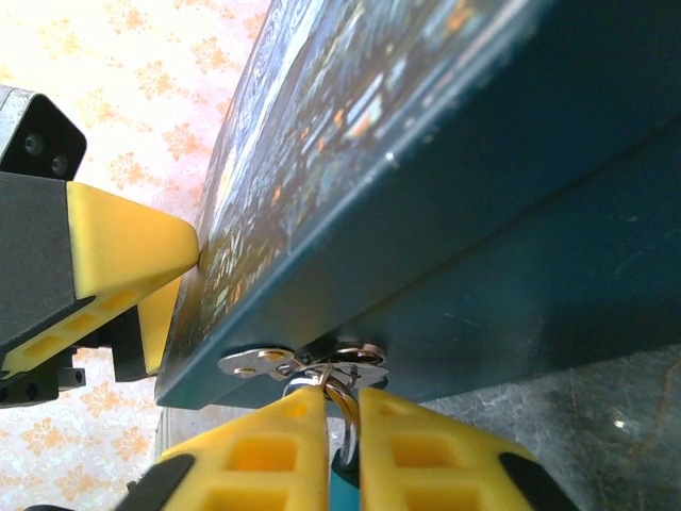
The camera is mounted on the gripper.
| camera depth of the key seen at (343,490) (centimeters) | 8.7 |
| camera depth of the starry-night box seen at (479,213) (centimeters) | 4.4 |
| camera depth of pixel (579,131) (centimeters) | 3.4 |
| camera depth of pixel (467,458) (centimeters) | 6.4 |
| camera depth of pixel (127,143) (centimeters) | 61.6 |
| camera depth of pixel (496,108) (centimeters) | 3.2 |
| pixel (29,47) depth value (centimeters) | 55.7 |
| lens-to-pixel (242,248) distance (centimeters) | 8.2 |
